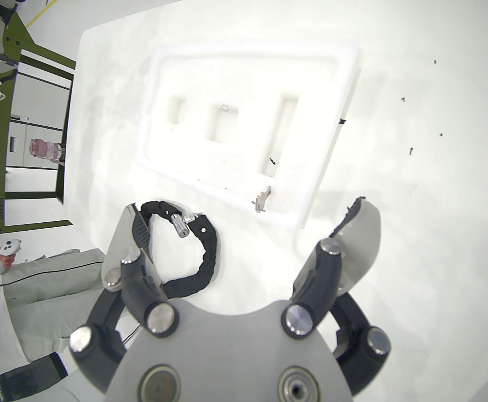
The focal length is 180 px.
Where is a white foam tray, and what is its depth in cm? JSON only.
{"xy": [222, 110], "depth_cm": 25.9}
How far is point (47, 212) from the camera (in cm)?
213.3
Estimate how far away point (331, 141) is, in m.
0.199
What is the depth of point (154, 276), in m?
0.082
